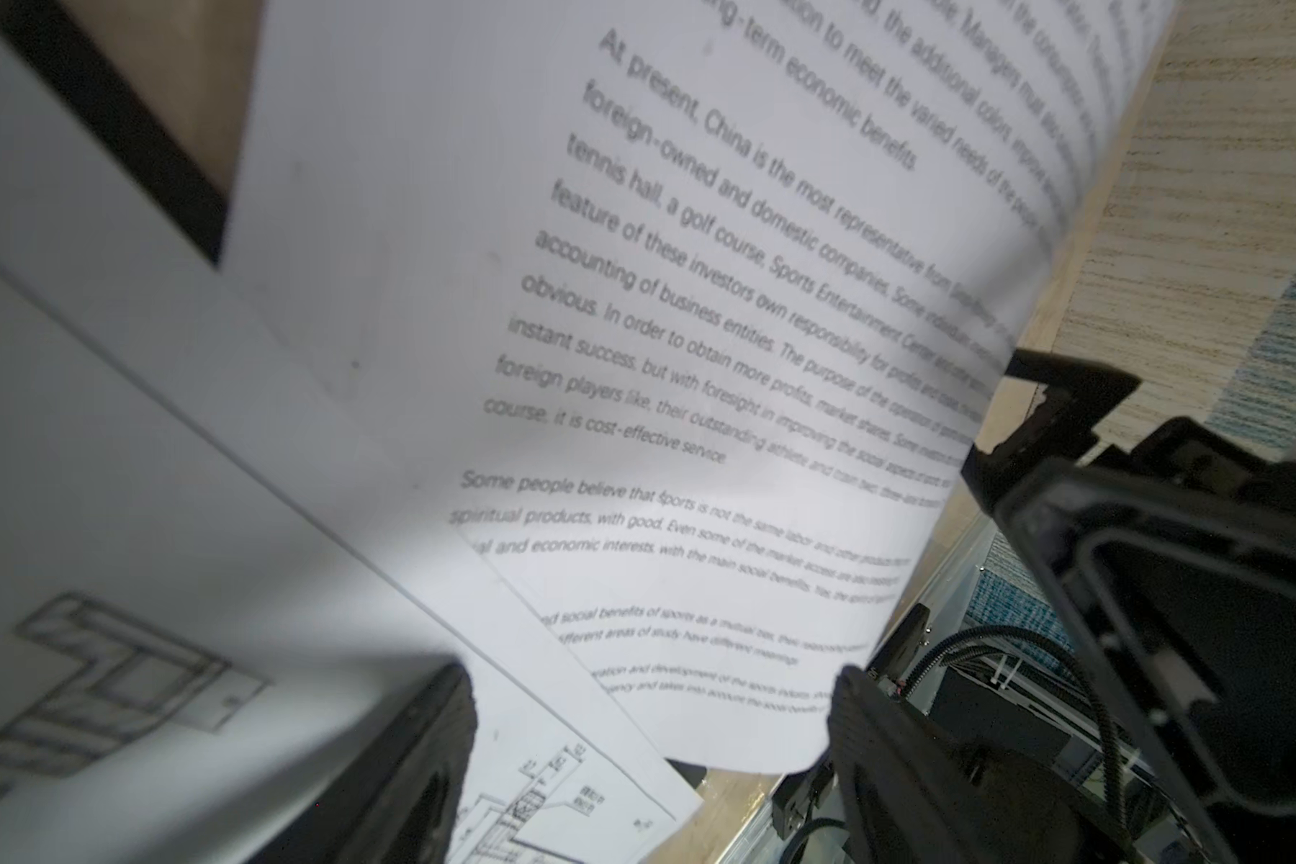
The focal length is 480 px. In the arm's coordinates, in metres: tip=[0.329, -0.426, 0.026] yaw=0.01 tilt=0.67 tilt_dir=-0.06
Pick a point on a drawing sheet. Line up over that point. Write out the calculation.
Drawing sheet: pixel (171, 697)
Where the gripper would land: (613, 642)
Offset right in the image ≈ -0.058 m
Offset up in the image ≈ 0.039 m (measured parallel to the ground, though from here the point appears below the landing spot)
Image right, in the arm's axes = (cos(yaw), sin(yaw)) = (cos(0.01), sin(0.01)) = (1.000, 0.010)
Image up, in the arm's axes = (-sin(yaw), cos(yaw)) = (-0.010, 1.000)
Move = offset right × image right + offset up × image up = -0.058 × (1.000, 0.010) + 0.039 × (-0.010, 1.000) = (-0.058, 0.038) m
Goal = tip + move = (0.329, -0.426) + (-0.058, 0.038) = (0.271, -0.388) m
Distance to move = √((-0.058)² + 0.038²) = 0.069 m
Lined up to begin with (within 0.02 m)? 0.069 ≥ 0.02, so no
